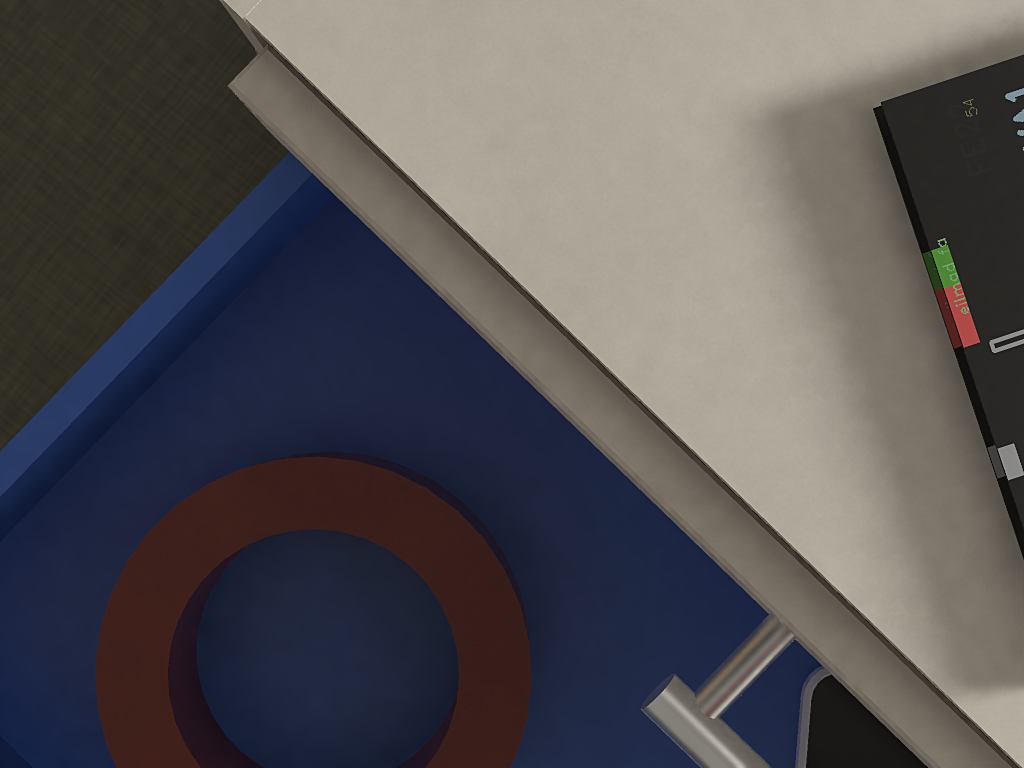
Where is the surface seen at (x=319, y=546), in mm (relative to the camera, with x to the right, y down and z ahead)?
(-55, 46, 575)

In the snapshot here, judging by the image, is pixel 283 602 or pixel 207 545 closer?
pixel 207 545

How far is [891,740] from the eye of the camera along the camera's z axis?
1.858ft

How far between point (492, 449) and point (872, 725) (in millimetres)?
132

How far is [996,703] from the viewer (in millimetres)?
400

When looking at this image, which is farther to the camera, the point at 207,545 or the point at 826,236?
the point at 207,545

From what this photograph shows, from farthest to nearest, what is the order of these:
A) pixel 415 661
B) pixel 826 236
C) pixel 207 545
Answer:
1. pixel 415 661
2. pixel 207 545
3. pixel 826 236

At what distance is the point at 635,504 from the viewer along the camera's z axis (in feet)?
1.886

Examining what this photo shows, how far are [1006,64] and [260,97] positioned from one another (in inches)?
5.85

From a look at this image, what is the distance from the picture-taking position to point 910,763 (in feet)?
1.857

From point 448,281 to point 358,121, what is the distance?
0.123 ft

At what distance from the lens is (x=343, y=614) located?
575mm

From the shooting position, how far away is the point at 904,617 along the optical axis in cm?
40.0

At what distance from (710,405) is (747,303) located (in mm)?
22

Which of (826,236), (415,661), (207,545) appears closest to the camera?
(826,236)

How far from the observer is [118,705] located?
526mm

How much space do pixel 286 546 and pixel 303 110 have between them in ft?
0.635

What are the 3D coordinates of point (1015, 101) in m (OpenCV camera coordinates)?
(0.098, -0.055, 0.391)

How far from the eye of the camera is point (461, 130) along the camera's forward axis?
401 millimetres

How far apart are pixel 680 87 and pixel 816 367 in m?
0.062

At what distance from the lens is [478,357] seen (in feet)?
1.886

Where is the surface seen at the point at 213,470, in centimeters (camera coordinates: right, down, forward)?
(-8.5, 2.5, 57.5)

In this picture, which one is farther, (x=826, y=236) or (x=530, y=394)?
(x=530, y=394)
